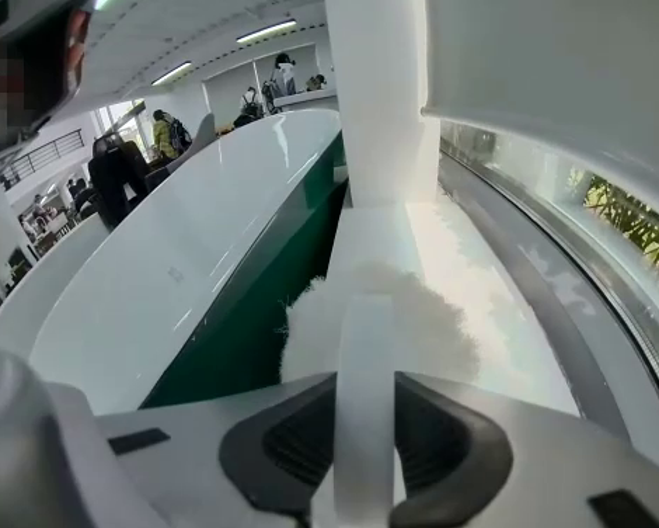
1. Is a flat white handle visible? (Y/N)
Y
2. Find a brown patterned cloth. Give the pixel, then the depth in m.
I can't see the brown patterned cloth here.
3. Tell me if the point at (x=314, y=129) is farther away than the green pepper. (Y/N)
I can't see the green pepper here.
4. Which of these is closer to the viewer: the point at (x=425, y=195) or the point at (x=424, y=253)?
the point at (x=424, y=253)
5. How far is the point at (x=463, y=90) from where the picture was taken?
approximately 0.193 m
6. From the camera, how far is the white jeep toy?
I can't tell, because I don't see any white jeep toy.
